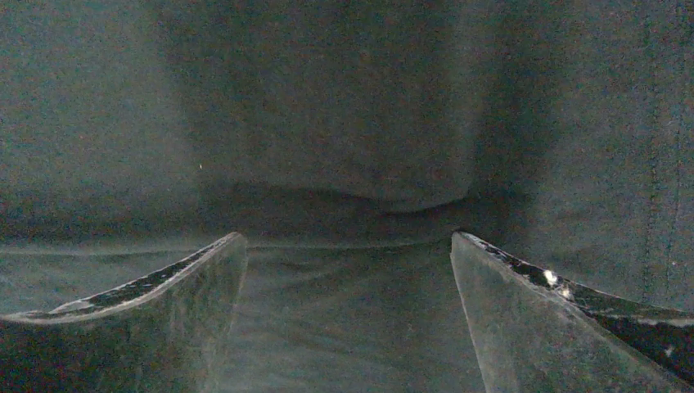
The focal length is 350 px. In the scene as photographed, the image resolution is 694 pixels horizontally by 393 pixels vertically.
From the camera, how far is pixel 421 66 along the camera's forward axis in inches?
5.14

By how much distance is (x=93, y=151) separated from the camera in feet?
0.616

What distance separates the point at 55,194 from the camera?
0.664 feet

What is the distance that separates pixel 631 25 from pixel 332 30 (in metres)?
0.099

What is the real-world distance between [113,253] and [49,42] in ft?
0.381

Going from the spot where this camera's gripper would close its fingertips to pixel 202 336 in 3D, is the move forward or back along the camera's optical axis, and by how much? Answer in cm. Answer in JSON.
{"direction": "back", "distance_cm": 4.7}

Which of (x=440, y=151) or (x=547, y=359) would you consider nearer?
(x=547, y=359)

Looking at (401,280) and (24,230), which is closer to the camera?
(401,280)

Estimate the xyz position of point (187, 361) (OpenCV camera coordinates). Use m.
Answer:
(-0.043, 0.044, 0.093)

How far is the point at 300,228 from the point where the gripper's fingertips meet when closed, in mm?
33

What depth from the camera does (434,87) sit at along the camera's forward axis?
133 mm

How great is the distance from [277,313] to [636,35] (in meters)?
0.201

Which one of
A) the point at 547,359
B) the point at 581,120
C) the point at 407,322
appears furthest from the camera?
the point at 407,322

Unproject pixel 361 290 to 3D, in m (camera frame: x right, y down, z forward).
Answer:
(0.006, 0.048, 0.184)

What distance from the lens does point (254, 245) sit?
0.604ft

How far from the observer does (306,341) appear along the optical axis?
0.208m

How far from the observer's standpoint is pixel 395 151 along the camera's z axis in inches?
5.78

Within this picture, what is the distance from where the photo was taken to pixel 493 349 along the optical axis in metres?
0.105

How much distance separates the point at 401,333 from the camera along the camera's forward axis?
19.0 centimetres

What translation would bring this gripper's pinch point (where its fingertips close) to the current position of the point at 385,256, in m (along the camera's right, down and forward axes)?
(0.017, 0.011, 0.021)

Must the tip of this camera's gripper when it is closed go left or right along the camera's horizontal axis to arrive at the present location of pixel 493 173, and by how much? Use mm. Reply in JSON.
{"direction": "right", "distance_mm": 60}

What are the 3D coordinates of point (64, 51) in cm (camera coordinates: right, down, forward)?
(-13.8, -7.0, 16.8)

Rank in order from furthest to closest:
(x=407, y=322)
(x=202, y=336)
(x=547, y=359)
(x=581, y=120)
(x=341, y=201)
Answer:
(x=407, y=322)
(x=341, y=201)
(x=581, y=120)
(x=202, y=336)
(x=547, y=359)

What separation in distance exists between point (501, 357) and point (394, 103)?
0.095 metres

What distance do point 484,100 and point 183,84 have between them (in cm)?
13.0

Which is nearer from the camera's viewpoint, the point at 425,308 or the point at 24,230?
the point at 425,308

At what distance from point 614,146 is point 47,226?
0.295 metres
